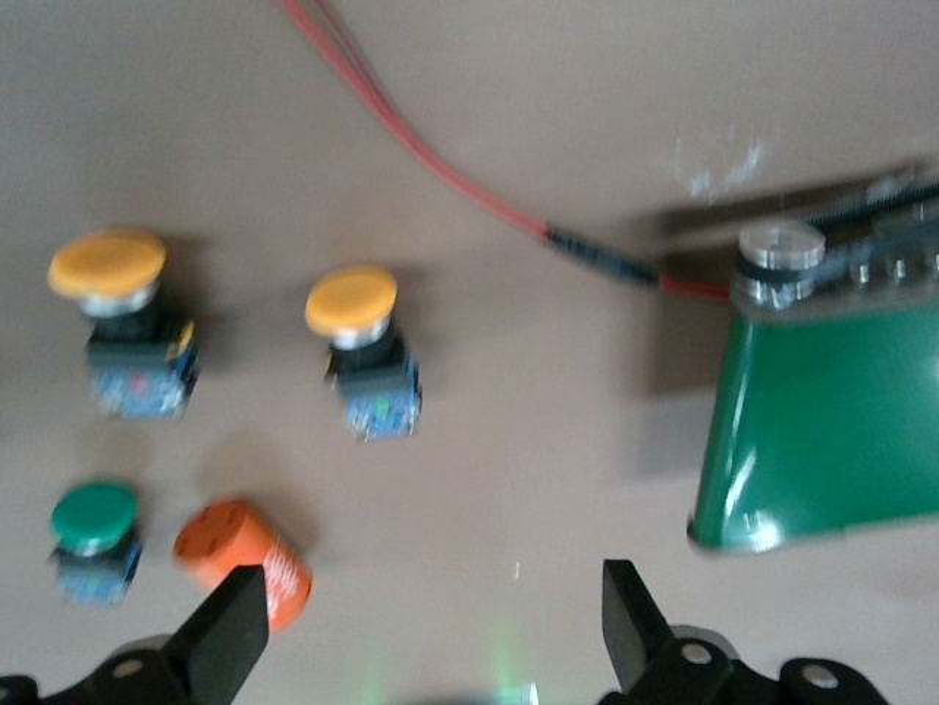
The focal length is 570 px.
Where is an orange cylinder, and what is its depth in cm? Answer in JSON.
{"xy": [226, 536], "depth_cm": 32.1}
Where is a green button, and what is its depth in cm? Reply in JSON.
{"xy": [93, 517], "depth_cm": 30.8}
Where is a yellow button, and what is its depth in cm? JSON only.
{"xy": [112, 263], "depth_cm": 22.1}
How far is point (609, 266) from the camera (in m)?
0.264
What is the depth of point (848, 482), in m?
0.274
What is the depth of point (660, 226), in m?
0.258
